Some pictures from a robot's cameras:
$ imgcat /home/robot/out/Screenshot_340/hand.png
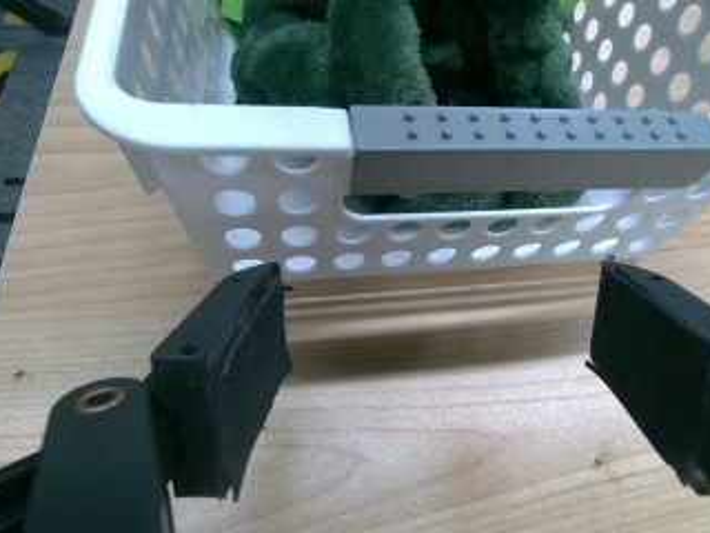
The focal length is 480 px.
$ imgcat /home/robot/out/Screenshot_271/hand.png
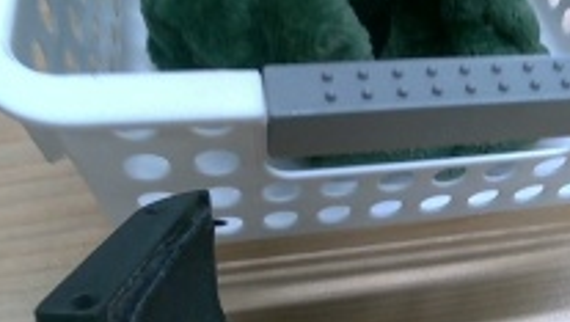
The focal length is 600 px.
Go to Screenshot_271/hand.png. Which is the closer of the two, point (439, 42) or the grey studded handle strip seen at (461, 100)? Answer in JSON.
{"estimate": "grey studded handle strip seen at (461, 100)"}
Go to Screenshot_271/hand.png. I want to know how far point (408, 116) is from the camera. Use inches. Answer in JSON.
{"estimate_in": 4}
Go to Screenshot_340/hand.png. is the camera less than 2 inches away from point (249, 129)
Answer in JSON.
{"estimate": false}
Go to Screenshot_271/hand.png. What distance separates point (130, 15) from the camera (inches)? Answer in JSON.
{"estimate_in": 9}
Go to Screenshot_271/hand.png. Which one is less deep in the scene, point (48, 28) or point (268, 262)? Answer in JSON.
{"estimate": "point (48, 28)"}
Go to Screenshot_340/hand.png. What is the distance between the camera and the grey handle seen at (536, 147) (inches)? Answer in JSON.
{"estimate_in": 4}
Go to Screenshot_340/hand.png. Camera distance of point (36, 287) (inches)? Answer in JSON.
{"estimate_in": 6}
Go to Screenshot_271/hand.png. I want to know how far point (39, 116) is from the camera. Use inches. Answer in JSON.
{"estimate_in": 4}
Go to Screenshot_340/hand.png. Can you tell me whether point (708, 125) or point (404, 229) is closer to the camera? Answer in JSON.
{"estimate": "point (708, 125)"}
